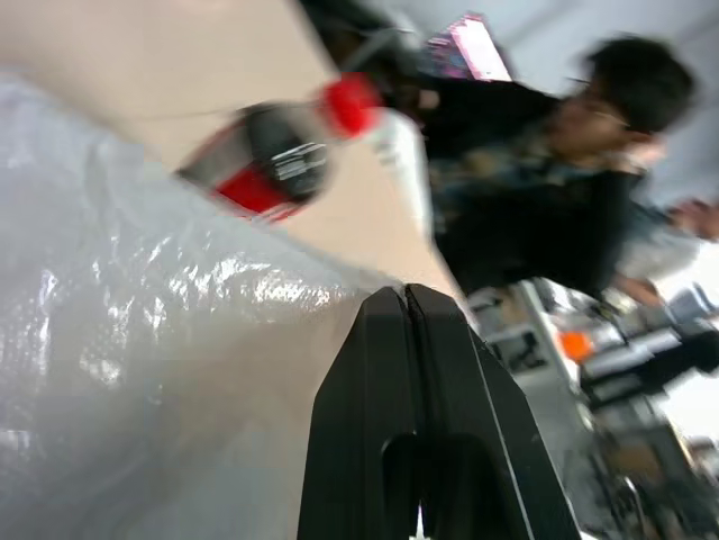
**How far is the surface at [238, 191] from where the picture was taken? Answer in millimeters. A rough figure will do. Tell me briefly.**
Estimated at 237 mm.

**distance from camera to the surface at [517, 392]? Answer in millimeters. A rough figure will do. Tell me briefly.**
Estimated at 66 mm.

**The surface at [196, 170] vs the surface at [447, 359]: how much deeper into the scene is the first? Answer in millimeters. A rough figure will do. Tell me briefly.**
Looks like 183 mm.

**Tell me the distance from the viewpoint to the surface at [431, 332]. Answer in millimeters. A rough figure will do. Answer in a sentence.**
That's 72 mm.

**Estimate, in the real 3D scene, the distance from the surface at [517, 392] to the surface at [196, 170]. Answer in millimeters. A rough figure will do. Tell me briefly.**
Approximately 230 mm.

